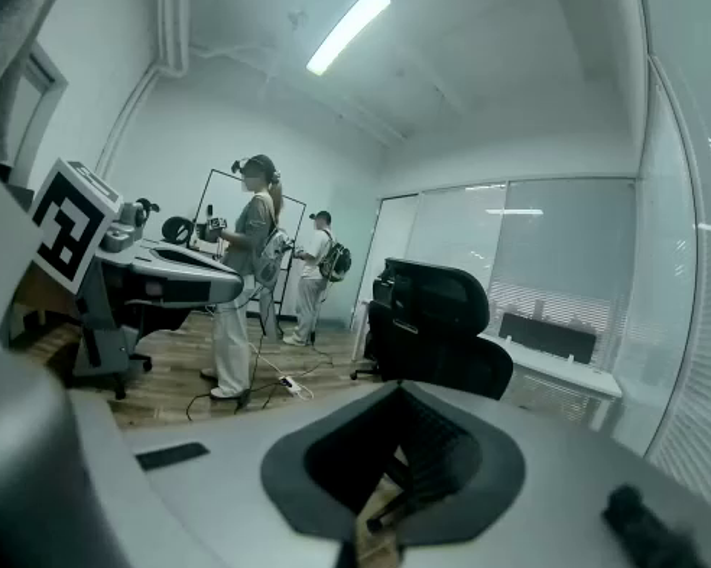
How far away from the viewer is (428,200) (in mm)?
2718

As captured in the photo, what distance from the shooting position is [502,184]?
6.081 feet

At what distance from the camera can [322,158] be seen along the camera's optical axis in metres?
3.186

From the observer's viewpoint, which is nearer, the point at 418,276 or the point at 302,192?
the point at 418,276

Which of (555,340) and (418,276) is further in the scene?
(555,340)

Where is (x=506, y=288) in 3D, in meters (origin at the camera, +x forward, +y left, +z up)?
(1.729, -1.396, -0.050)

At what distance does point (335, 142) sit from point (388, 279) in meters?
2.721

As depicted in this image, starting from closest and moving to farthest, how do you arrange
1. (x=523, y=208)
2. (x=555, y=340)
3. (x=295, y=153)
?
(x=555, y=340) < (x=523, y=208) < (x=295, y=153)

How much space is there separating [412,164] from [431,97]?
1036 mm

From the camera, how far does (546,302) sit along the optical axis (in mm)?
1404

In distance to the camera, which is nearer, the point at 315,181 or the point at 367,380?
the point at 367,380

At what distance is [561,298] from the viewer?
1.303 metres

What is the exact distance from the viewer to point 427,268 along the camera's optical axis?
0.496 metres

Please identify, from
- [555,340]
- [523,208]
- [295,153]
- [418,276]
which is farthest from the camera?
[295,153]

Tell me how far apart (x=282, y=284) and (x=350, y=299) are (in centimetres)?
118.5

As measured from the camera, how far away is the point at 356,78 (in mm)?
2382

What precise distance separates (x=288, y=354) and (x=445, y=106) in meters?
3.877

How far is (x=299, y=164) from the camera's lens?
9.995ft

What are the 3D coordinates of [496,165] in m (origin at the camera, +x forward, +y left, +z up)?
(1.923, -1.529, 1.347)

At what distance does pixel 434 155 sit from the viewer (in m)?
2.738

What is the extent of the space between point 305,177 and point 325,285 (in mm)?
1720

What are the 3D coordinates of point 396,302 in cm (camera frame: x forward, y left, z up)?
(55.9, -10.6, -5.0)

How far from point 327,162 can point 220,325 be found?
2.896 meters
